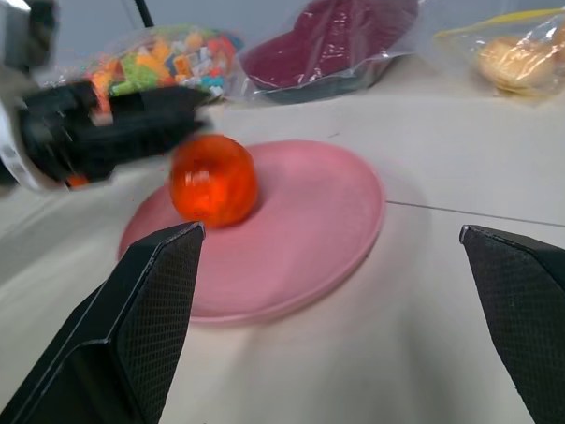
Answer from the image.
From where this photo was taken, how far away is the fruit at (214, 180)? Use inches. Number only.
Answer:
10.2
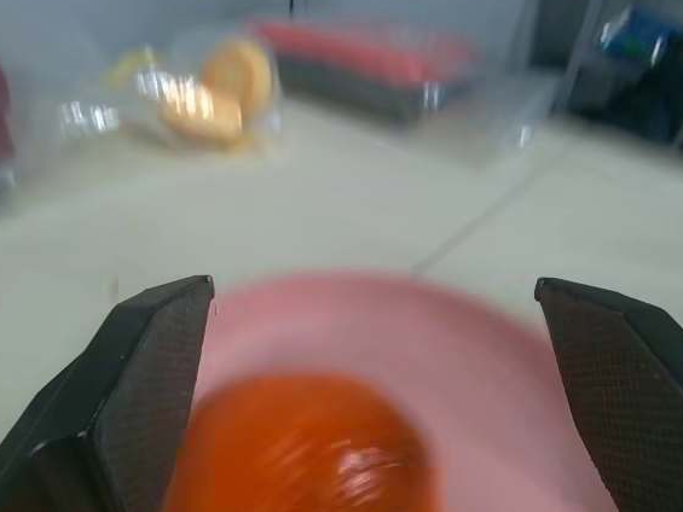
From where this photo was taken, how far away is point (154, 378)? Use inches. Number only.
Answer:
2.7
